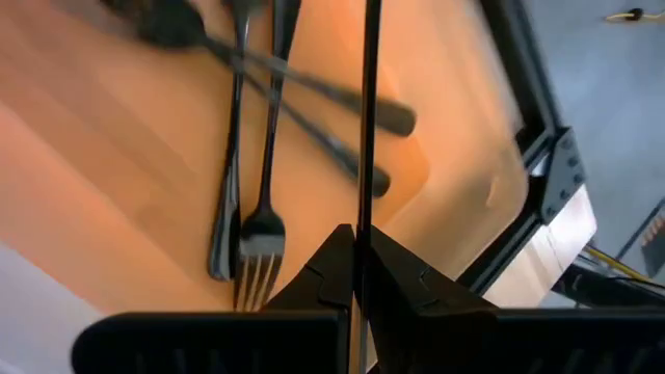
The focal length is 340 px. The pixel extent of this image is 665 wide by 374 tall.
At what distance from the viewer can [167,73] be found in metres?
0.159

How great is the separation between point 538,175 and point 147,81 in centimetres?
28.4

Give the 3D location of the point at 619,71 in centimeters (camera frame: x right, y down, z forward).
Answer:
(159.0, -62.5, 184.4)

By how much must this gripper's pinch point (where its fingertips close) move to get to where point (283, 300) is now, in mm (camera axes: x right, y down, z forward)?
(-19, 2, -48)

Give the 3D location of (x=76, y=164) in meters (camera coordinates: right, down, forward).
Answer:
(-0.115, -0.009, 0.152)

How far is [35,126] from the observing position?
0.143 metres

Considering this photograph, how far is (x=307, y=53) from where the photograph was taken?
0.185m

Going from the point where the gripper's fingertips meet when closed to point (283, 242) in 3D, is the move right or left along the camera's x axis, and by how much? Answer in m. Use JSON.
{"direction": "left", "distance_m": 0.038}

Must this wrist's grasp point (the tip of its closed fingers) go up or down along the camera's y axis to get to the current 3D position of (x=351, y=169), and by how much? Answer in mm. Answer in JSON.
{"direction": "up", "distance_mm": 28}

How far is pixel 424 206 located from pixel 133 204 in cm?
18.1

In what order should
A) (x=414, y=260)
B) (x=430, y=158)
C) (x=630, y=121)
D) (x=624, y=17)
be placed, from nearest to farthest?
(x=414, y=260), (x=430, y=158), (x=624, y=17), (x=630, y=121)

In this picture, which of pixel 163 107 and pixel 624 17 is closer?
pixel 163 107

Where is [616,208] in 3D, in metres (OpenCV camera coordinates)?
(1.833, 0.151, 2.149)

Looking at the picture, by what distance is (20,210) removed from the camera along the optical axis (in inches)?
5.78

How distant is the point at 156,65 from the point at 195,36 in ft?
0.076

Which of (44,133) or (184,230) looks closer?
(44,133)

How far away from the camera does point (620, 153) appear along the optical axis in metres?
2.040

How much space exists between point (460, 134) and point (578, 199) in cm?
18.7

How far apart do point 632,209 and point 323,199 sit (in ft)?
9.425

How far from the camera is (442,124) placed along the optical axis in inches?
9.31

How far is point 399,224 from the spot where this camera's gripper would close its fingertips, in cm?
13.5

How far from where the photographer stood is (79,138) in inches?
5.92

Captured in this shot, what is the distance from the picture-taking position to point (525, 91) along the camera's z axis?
258mm

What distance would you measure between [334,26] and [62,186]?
0.156 m

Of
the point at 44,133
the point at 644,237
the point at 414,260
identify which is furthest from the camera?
the point at 644,237

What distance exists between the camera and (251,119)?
178mm

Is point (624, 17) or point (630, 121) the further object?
point (630, 121)
